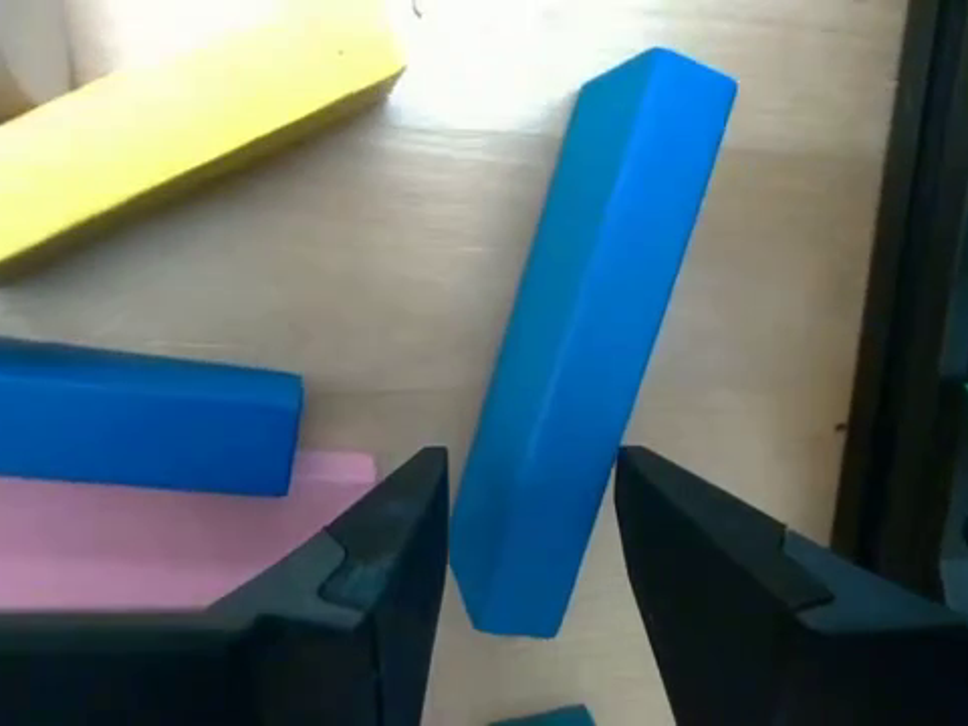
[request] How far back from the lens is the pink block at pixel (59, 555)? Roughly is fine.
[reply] Depth: 0.10 m.
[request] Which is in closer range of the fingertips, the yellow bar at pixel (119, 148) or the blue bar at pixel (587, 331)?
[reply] The blue bar — that one's closer.
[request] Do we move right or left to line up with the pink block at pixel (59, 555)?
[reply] Left, judging by the image.
